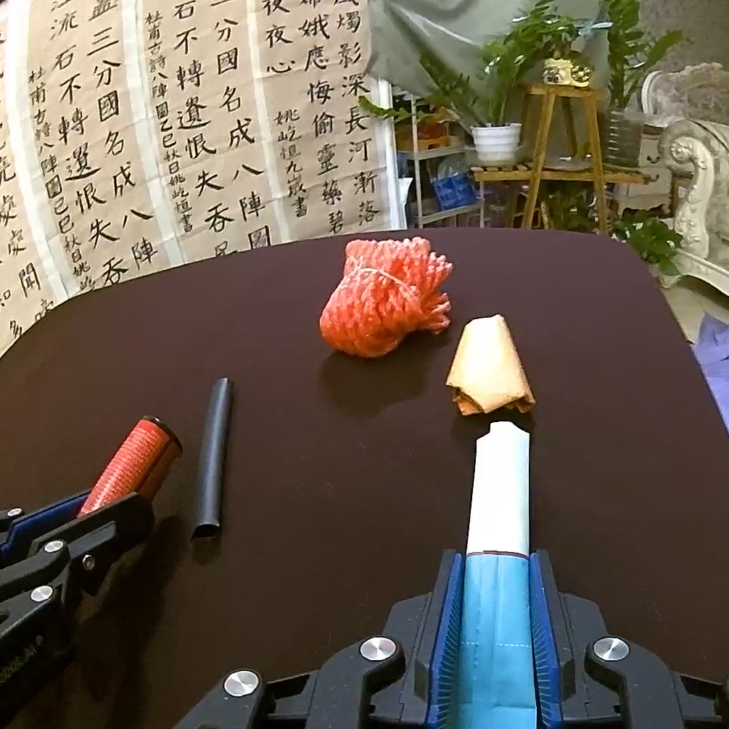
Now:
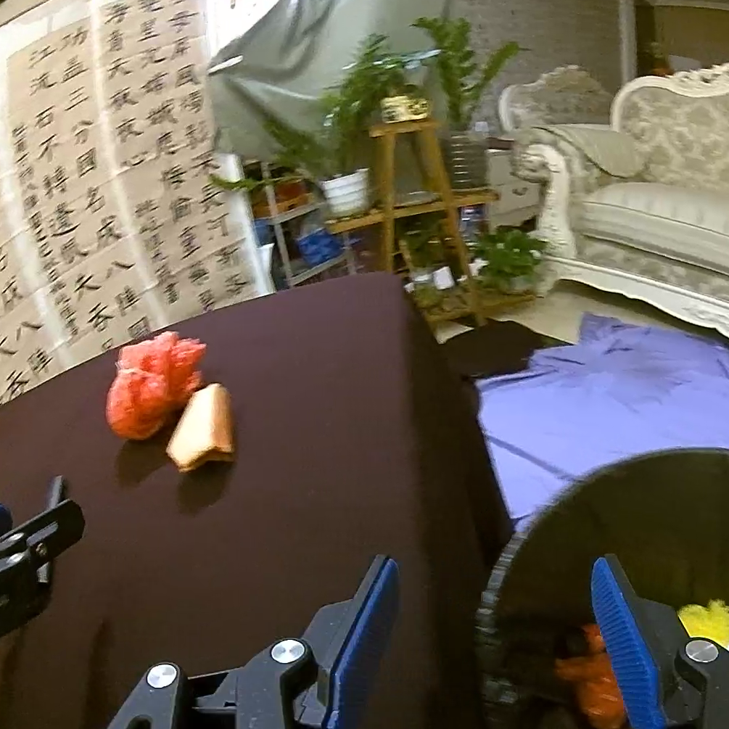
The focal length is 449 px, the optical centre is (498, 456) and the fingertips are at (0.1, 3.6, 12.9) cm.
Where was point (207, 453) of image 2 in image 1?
[513, 400]
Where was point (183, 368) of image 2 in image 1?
[430, 285]
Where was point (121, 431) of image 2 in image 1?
[339, 341]
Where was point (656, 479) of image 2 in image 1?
out of view
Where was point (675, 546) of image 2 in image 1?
out of view
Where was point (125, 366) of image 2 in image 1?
[361, 264]
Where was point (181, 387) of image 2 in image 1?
[428, 306]
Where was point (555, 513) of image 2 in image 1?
out of view
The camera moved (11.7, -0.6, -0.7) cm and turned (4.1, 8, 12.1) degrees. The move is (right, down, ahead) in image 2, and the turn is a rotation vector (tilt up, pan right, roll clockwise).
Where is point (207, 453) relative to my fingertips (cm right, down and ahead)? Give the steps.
Same point in image 1: (513, 400)
Lens distortion: too large to triangulate
Estimated depth ≈ 18.1 cm
Right of the camera ≈ -13.8 cm
Down from the camera ≈ -0.1 cm
From the fingertips = (right, down, depth) - fingertips = (-13.8, -0.1, 18.1) - (0.1, 3.6, 12.9) = (-13.9, -3.7, 5.2) cm
Between the fingers? no
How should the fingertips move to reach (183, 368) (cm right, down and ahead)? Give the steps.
Same point in image 1: (430, 285)
Lens distortion: too large to triangulate
Estimated depth ≈ 22.6 cm
Right of the camera ≈ -19.8 cm
Down from the camera ≈ -5.5 cm
From the fingertips = (right, down, depth) - fingertips = (-19.8, -5.5, 22.6) - (0.1, 3.6, 12.9) = (-19.9, -9.1, 9.7) cm
Between the fingers? no
